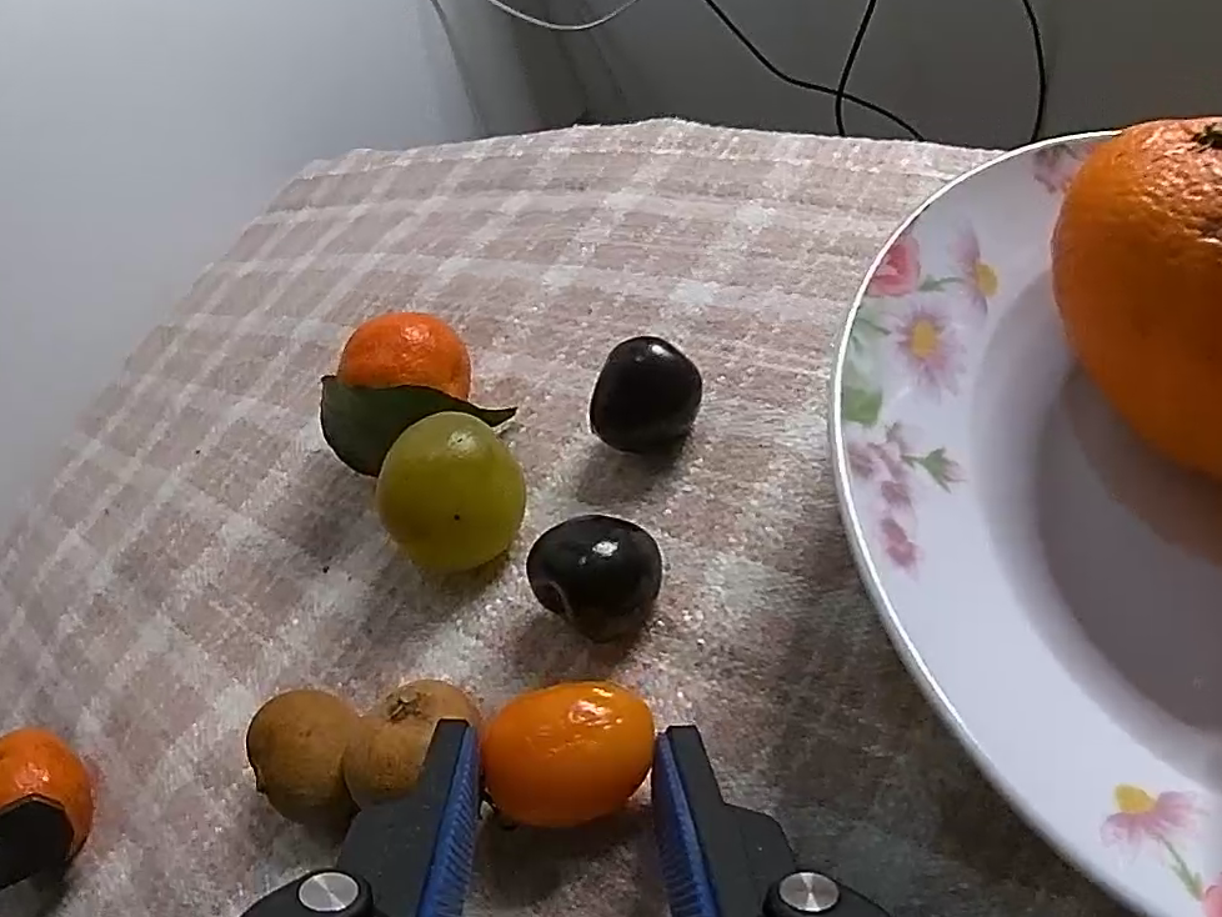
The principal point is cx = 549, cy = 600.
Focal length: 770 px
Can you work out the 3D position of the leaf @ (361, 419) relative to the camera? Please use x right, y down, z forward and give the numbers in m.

(-0.049, -0.033, 0.186)

